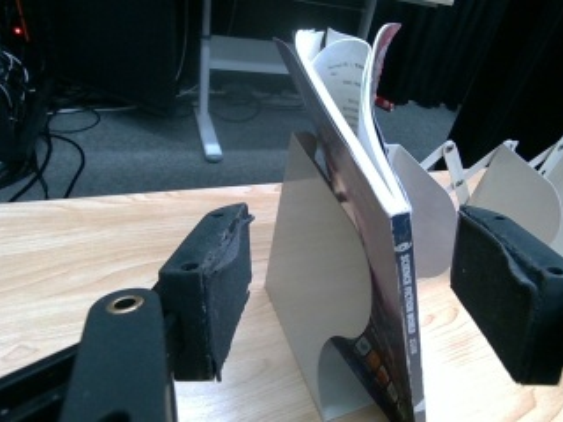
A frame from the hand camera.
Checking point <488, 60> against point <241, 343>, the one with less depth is point <241, 343>.
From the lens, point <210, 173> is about 1.6 meters away.
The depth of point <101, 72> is 1.6 meters.
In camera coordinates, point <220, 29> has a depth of 1.8 meters.
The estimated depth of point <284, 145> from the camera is 1.8 meters.
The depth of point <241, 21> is 1.8 meters.
